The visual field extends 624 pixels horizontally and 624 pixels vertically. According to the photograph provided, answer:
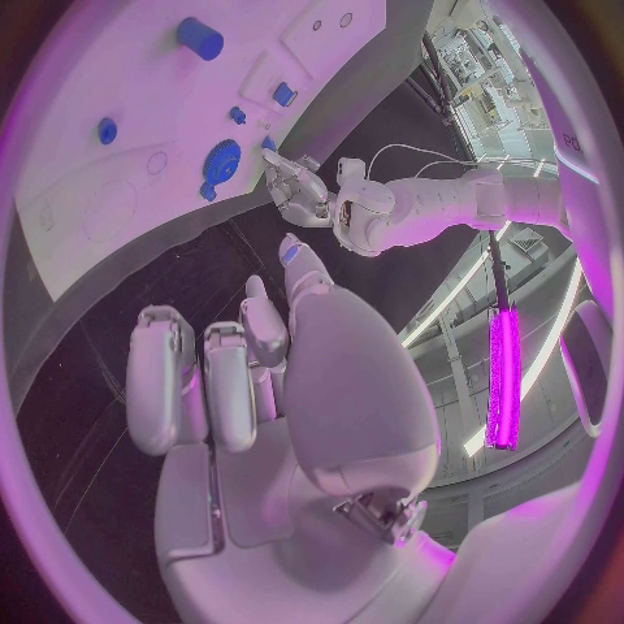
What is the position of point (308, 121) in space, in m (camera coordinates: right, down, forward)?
(0.005, -0.325, 0.289)

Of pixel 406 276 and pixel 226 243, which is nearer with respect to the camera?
pixel 226 243

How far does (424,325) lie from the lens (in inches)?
85.24

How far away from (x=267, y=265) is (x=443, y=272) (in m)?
1.309

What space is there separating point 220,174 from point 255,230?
0.710 meters

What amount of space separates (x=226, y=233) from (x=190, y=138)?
0.696 meters

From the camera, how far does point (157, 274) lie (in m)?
0.540

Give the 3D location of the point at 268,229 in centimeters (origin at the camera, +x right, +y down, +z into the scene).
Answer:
(-20.9, -36.7, 91.6)

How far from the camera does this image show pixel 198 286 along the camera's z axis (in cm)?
67.1

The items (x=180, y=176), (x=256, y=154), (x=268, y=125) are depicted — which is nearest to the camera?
(x=180, y=176)

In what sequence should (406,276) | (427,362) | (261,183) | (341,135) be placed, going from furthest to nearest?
(427,362)
(406,276)
(341,135)
(261,183)

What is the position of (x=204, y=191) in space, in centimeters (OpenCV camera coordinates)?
(-15.1, -14.3, 21.1)

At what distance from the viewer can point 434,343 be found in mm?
2497

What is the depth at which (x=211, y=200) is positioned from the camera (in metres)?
0.226

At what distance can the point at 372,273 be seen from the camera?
43.70 inches

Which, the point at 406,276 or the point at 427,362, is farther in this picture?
the point at 427,362

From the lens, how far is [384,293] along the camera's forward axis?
1.153 meters

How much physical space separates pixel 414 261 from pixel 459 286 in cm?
157.2

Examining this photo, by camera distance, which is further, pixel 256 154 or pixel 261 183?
pixel 261 183

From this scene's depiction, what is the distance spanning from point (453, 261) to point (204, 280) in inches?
66.31

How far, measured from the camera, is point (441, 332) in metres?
2.480

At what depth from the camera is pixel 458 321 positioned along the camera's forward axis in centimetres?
247.8

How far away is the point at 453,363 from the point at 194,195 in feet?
9.304
